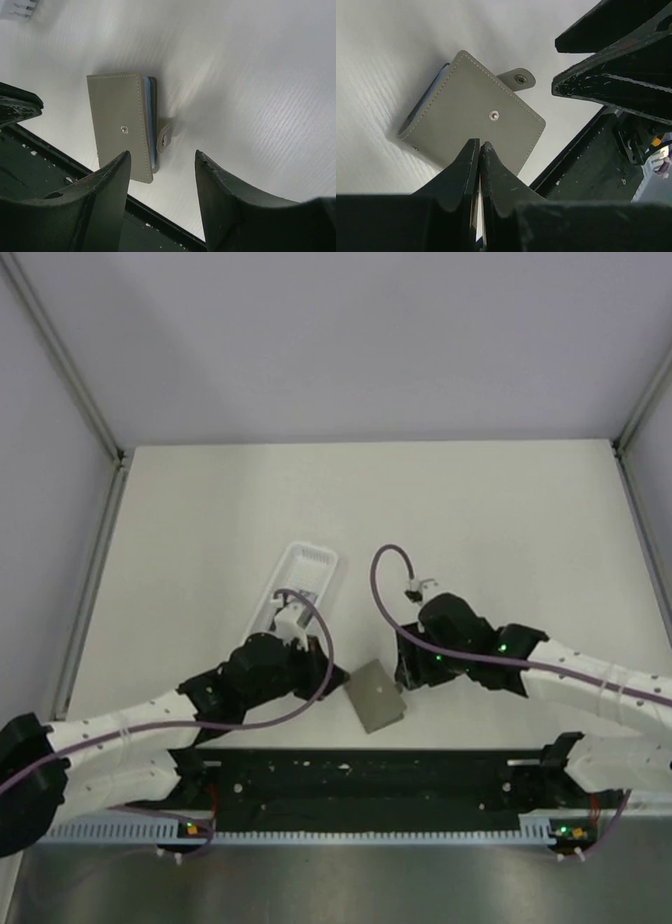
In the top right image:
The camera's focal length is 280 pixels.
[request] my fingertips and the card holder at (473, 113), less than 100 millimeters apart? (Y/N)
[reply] Y.
